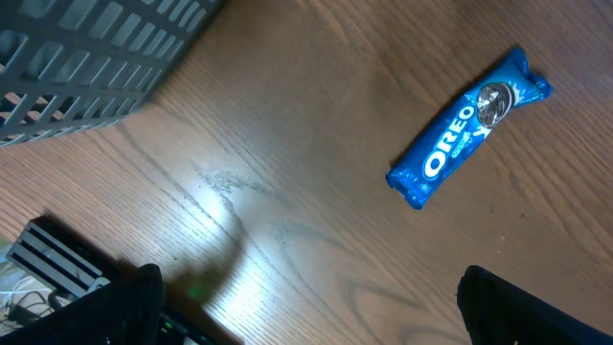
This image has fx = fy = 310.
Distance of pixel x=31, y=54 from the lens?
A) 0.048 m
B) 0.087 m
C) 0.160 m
C
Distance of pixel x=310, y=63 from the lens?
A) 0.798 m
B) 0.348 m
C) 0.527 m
B
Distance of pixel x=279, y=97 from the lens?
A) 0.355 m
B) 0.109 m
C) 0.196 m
A
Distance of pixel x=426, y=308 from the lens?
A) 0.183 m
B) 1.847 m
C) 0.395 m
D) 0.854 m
C
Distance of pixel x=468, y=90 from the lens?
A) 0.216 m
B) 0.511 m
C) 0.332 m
C
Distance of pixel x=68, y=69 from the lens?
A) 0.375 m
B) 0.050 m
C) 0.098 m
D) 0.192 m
D
